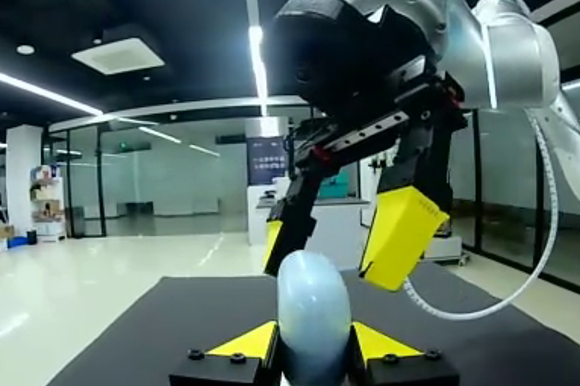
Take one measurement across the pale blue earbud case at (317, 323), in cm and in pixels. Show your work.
Actual size ≈ 2.5 cm
Endpoints: (277, 323), (352, 323)
Size in pixels = 352 - 277 = 75 px
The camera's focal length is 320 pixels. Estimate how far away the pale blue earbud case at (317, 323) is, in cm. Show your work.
Depth = focal length × actual size / size in pixels = 320 × 2.5 / 75 = 10.7 cm
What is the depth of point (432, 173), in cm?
12.2
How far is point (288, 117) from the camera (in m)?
5.149
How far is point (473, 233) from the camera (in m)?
3.525
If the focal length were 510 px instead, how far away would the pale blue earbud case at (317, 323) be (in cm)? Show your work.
Depth = focal length × actual size / size in pixels = 510 × 2.5 / 75 = 17.0 cm
